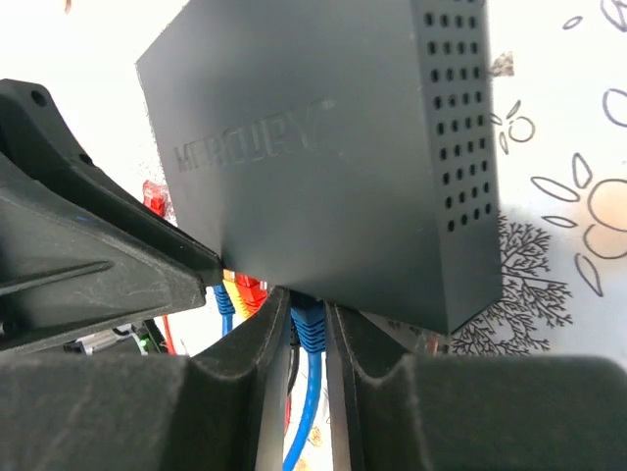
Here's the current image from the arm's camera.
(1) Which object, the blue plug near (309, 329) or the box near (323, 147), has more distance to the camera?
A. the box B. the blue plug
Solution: B
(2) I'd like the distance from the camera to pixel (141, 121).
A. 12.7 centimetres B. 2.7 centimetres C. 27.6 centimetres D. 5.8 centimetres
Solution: C
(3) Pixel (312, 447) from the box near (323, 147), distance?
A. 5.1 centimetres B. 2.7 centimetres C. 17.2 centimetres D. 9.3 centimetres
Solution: C
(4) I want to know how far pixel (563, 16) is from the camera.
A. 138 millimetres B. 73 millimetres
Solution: B
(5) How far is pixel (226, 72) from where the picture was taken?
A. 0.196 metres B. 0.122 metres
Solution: B
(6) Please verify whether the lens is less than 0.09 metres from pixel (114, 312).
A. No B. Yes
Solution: A
